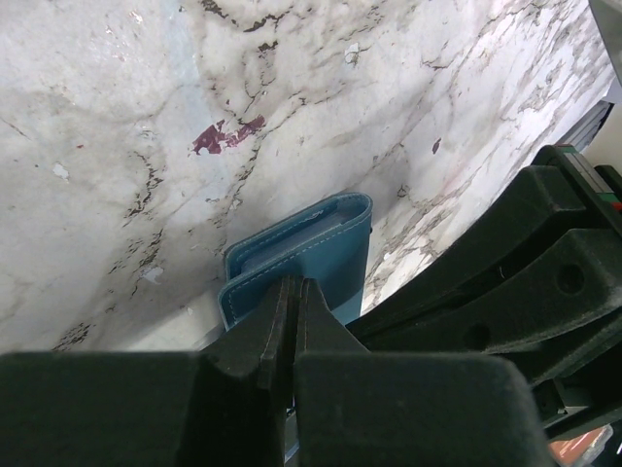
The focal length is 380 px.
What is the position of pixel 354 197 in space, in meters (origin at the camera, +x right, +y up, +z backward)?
(0.018, 0.019, -0.174)

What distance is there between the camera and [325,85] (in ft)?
0.44

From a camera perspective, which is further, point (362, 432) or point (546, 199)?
point (546, 199)

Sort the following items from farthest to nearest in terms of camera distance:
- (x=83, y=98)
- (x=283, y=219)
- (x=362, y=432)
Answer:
1. (x=283, y=219)
2. (x=83, y=98)
3. (x=362, y=432)

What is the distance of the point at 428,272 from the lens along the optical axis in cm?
14.1

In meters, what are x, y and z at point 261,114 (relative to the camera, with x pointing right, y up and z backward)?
(-0.016, 0.039, -0.120)

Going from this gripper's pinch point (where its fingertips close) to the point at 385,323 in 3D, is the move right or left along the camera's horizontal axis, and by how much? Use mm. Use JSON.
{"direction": "right", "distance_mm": 34}

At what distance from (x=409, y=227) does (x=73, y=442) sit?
0.24 metres

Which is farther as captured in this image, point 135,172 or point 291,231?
point 291,231

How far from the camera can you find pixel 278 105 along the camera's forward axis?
0.12 meters

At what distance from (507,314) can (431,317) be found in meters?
0.03

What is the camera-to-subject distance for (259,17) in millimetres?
102

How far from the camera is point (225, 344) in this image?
0.266 ft

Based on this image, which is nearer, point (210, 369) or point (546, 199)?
point (210, 369)

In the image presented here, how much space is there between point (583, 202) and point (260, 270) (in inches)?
4.09

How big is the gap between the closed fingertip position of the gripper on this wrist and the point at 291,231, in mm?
23

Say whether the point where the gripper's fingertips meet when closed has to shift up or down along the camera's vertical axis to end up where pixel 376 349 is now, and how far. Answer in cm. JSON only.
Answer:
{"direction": "down", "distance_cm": 2.3}

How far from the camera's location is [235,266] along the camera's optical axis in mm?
143

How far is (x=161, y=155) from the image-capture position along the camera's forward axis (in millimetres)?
103

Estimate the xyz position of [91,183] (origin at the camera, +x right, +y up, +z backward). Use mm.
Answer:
(-55, 14, -93)

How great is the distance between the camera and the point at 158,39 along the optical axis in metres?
0.09

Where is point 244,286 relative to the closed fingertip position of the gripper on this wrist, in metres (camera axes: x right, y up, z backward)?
(-0.018, 0.002, 0.013)

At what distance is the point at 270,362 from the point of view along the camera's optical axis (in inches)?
2.75

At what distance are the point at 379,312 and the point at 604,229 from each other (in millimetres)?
77

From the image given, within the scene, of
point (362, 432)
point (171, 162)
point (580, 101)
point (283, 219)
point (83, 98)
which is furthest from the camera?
point (580, 101)

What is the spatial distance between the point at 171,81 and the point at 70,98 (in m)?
0.02

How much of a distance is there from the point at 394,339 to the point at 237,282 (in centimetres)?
6.0
